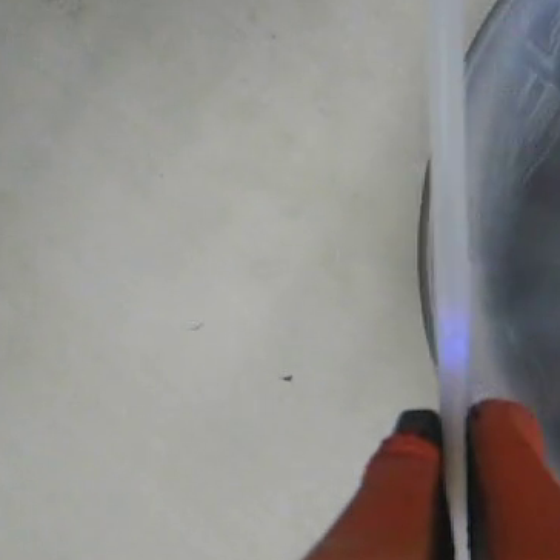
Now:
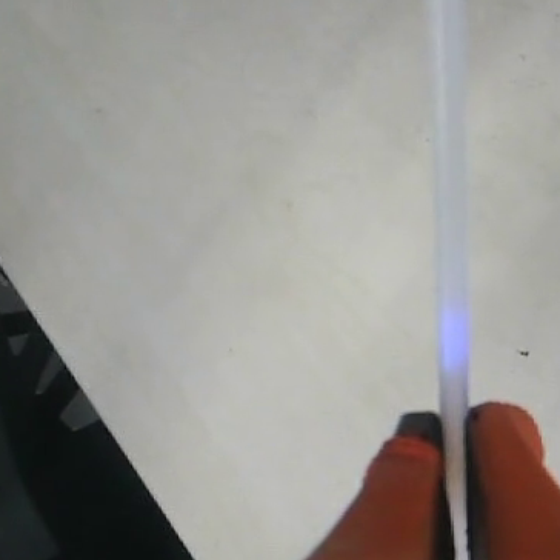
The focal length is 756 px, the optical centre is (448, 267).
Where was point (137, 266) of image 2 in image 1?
out of view
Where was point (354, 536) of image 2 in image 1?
on the gripper
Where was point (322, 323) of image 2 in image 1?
[79, 384]
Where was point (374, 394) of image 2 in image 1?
[143, 449]
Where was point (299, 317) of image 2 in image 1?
[53, 381]
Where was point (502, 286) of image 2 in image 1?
[257, 315]
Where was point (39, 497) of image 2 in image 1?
out of view
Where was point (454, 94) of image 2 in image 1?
[184, 126]
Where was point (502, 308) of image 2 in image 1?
[260, 337]
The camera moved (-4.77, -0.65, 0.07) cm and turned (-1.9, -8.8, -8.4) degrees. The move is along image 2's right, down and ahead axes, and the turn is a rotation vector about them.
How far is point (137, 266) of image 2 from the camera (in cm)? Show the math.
Same point in image 1: out of view, so can't triangulate
Estimated depth ≈ 35.7 cm
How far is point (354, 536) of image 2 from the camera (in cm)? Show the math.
Same point in image 1: it moves with the camera, so can't triangulate
Estimated depth ≈ 8.1 cm
